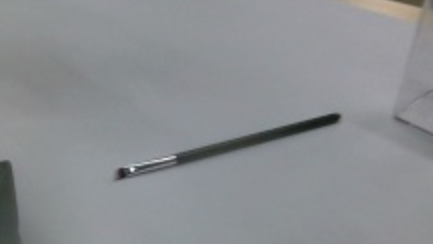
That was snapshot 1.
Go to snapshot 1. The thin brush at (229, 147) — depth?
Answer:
0.265 meters
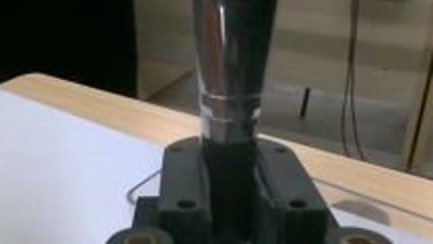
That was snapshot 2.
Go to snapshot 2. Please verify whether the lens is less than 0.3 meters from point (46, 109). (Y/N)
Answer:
N
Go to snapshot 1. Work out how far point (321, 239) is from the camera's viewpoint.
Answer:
0.211 meters
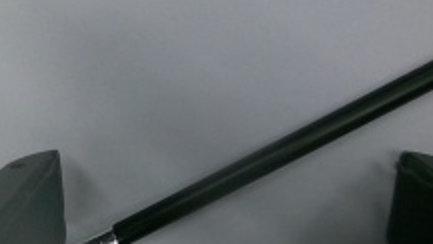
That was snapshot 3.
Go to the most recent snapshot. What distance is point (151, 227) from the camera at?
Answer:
0.102 meters
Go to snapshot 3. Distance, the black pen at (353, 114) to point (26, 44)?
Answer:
0.078 meters
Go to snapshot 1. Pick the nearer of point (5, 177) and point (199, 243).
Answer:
point (5, 177)
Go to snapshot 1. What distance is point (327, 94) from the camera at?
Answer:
0.320 meters
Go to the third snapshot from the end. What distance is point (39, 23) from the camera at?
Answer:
0.440 meters
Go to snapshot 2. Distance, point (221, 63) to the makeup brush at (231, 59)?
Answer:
0.002 meters
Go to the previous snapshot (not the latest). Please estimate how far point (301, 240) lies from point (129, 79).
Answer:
1.384 meters
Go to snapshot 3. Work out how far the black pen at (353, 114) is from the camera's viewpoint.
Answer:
0.100 meters
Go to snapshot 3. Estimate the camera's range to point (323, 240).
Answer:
0.104 meters
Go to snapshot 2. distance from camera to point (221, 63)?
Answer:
0.078 meters
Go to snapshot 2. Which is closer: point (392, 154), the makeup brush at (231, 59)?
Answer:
the makeup brush at (231, 59)
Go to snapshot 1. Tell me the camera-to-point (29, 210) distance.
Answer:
0.225 meters
